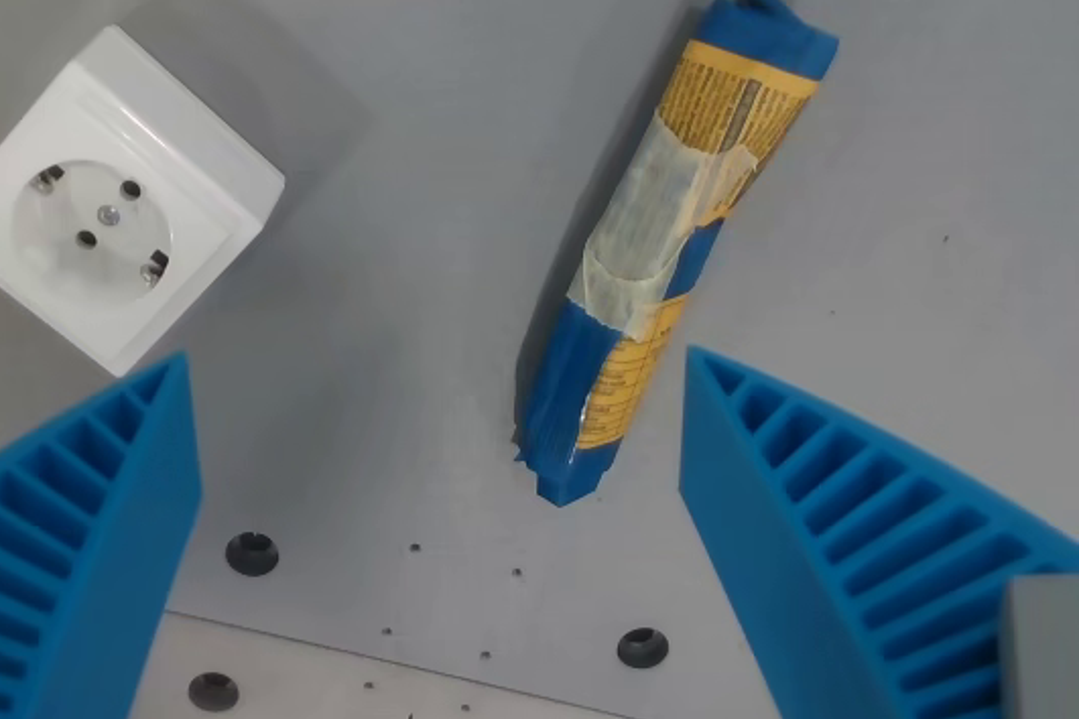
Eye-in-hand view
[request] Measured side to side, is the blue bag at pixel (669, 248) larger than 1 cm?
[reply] yes
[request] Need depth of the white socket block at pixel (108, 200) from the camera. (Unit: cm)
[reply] The white socket block at pixel (108, 200) sits about 32.2 cm away.
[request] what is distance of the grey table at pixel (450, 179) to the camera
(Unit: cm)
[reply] Depth: 35.5 cm.
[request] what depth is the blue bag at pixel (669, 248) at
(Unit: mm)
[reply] About 329 mm from the camera.
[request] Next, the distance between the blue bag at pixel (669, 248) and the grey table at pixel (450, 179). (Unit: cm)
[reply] It comes to 6.8 cm.
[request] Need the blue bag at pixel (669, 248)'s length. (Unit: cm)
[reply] Around 14.5 cm long.
